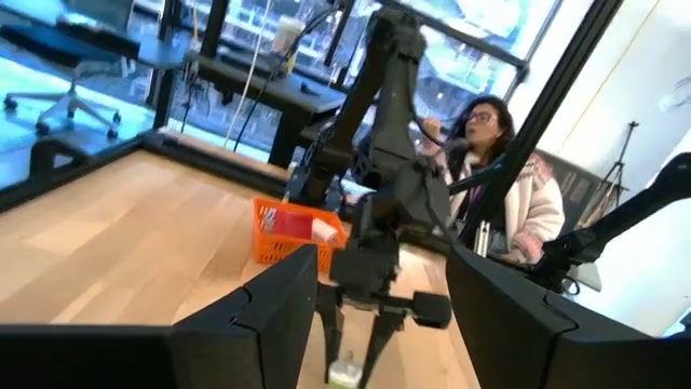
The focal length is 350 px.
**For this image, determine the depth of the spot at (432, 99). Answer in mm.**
3454 millimetres

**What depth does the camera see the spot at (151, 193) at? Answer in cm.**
58.5 centimetres

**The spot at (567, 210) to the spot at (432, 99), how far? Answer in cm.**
213.5 centimetres

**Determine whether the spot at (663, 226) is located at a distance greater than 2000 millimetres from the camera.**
yes

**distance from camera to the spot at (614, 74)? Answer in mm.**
2653 millimetres

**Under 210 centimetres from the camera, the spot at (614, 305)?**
no

